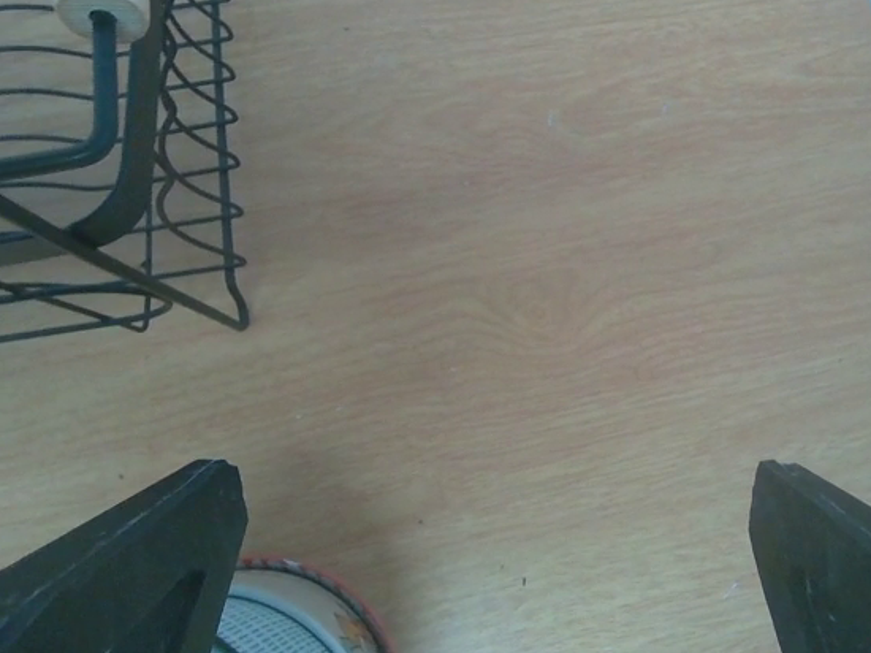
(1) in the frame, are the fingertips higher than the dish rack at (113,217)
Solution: No.
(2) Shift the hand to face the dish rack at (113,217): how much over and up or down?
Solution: 10.3 centimeters left and 1.5 centimeters up, then it's aligned.
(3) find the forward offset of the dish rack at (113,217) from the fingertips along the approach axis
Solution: About 8.3 centimeters, forward only.
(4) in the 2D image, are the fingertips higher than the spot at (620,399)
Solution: No.
